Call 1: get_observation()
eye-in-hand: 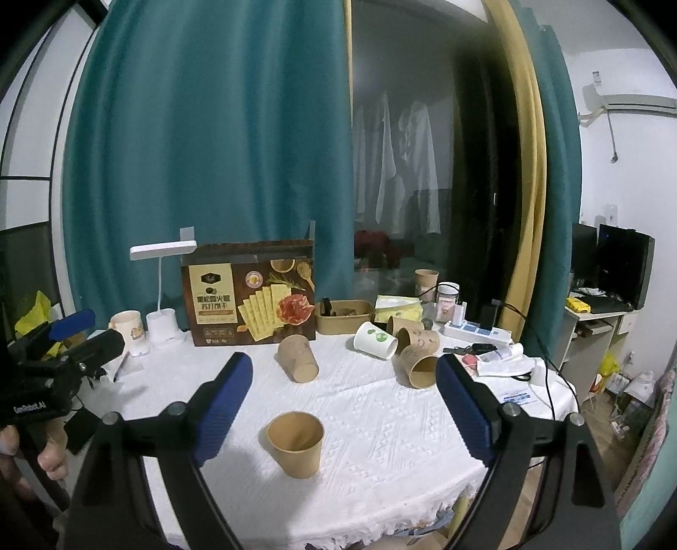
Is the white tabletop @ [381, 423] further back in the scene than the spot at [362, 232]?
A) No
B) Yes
A)
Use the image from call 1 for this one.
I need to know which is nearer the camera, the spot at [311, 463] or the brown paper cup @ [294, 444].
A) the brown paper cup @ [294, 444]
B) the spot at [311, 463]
B)
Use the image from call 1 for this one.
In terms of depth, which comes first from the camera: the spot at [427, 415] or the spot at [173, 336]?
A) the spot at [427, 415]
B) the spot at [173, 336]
A)
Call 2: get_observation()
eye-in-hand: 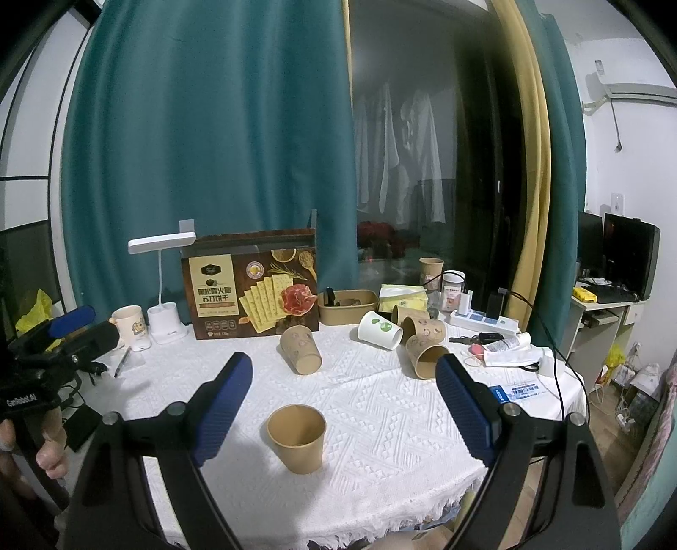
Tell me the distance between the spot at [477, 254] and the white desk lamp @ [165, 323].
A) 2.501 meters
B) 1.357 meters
B)
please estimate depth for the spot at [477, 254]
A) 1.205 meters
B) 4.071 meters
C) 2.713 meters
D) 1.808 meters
A)
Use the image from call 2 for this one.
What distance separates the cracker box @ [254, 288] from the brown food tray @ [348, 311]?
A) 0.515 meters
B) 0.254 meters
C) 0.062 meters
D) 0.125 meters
B)
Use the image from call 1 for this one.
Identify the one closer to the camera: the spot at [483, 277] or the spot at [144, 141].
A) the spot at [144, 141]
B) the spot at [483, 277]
A)
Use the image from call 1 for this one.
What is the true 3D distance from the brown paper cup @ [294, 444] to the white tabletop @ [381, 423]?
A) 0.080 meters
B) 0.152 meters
B)
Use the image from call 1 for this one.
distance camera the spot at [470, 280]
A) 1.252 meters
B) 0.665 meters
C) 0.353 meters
A)
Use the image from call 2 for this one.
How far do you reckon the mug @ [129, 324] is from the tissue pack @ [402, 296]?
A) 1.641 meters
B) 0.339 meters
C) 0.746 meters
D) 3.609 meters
C)
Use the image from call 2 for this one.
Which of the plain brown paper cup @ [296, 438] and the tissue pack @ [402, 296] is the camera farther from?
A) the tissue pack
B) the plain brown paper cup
A)
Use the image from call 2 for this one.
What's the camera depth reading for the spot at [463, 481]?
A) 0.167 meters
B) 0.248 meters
B)
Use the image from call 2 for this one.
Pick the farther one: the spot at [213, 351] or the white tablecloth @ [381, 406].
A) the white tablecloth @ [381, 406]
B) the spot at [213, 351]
B)
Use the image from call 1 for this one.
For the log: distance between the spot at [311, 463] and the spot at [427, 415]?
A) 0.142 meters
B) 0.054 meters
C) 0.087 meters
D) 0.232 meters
D)
